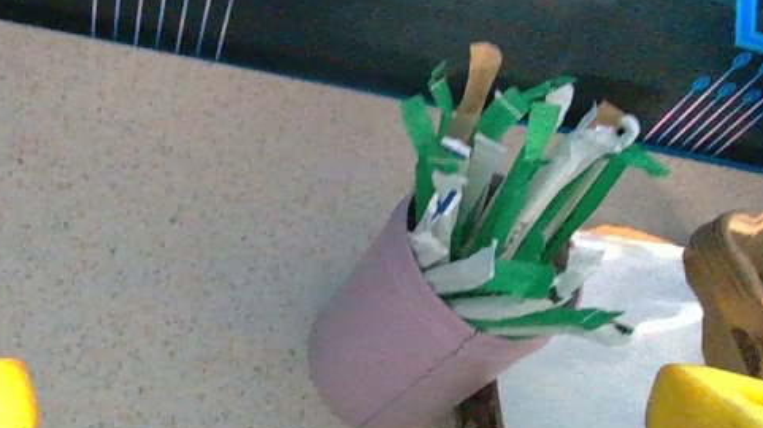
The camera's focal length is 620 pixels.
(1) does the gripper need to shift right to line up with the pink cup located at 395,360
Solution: Yep
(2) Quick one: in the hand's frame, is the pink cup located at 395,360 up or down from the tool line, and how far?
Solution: 16.4 cm down
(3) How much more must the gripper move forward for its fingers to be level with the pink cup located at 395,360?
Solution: 17.7 cm
